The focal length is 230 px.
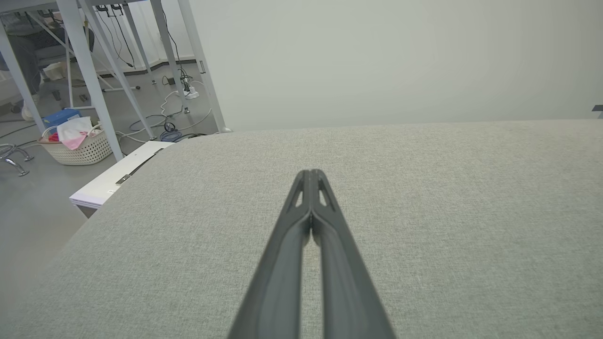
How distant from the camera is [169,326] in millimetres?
197

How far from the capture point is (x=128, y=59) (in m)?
2.22

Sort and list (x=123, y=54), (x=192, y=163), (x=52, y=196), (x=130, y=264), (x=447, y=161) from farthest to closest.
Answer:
(x=123, y=54) → (x=52, y=196) → (x=192, y=163) → (x=447, y=161) → (x=130, y=264)

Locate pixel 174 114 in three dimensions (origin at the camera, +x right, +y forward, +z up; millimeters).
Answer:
(-879, 1575, 323)

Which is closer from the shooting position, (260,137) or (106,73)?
(260,137)

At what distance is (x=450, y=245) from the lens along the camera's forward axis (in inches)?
8.94

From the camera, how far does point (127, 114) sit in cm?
167.1

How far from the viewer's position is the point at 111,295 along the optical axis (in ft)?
0.73

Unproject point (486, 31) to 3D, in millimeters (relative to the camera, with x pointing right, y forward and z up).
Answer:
(454, 543, 318)

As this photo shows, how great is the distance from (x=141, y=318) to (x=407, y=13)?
722 millimetres

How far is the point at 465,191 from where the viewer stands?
281mm

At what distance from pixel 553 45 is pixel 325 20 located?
586mm

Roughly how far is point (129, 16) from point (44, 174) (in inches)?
60.06

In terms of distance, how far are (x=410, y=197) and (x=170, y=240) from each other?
0.967 ft

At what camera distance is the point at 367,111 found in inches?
27.26

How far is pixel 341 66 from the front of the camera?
621 mm

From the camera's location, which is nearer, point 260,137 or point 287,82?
point 260,137

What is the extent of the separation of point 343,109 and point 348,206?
473mm

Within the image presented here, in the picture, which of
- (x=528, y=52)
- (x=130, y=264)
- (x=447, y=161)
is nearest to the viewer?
(x=130, y=264)

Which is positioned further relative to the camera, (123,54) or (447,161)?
(123,54)

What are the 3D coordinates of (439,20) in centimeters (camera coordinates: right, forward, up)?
(33.3, 54.0, 33.7)

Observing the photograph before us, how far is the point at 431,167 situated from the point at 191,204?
13.37 inches

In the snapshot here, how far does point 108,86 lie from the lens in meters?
2.23
